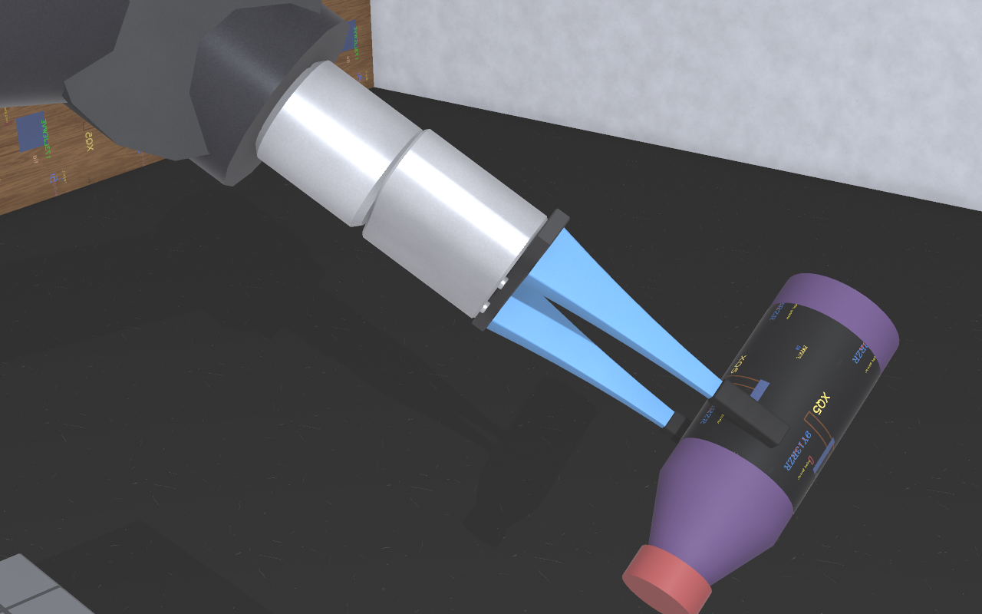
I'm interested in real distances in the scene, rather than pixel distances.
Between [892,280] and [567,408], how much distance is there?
0.812 metres

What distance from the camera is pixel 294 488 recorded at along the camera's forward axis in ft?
7.586

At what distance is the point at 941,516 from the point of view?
221.4 centimetres

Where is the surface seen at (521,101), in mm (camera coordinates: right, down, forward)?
(76, -513, 3978)

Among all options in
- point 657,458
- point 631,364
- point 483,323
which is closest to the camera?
point 483,323

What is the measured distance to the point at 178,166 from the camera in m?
3.672

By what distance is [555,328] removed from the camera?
621mm

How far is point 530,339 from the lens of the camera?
61.8cm

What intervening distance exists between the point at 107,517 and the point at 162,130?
1.774 metres

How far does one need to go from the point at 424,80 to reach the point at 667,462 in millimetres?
3631

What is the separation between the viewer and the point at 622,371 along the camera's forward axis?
622 millimetres

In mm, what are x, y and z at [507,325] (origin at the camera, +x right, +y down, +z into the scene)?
(6, 7, 617)

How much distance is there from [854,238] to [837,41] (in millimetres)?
475

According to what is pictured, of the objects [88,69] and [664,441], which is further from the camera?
[664,441]

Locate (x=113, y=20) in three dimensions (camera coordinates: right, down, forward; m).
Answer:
(-0.127, -0.097, 0.536)

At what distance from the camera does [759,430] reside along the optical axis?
56.3 centimetres

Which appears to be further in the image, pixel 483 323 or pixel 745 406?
pixel 483 323

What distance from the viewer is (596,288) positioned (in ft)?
1.844

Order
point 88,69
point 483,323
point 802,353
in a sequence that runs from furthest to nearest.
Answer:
point 483,323, point 802,353, point 88,69

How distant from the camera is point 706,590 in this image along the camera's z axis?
1.863 ft

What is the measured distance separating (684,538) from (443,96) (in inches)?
142.64

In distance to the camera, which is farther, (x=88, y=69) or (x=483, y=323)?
(x=483, y=323)

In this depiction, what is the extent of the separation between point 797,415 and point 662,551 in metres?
0.070
